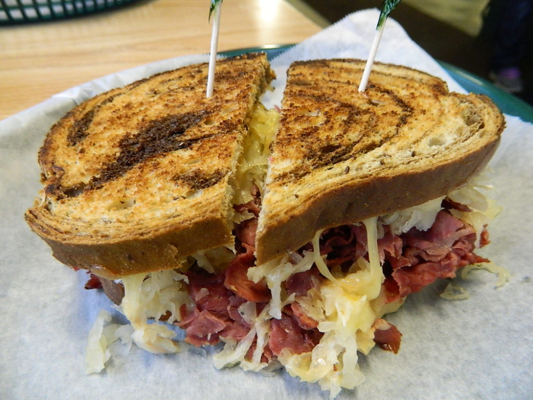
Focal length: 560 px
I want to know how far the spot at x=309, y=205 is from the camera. 14.9 cm
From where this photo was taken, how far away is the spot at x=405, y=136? 17.1 cm
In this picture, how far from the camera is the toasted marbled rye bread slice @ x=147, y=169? 16.7 cm
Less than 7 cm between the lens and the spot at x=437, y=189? no
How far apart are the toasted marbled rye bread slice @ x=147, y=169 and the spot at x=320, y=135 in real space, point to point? 5.3 cm
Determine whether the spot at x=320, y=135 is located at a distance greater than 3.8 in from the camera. yes
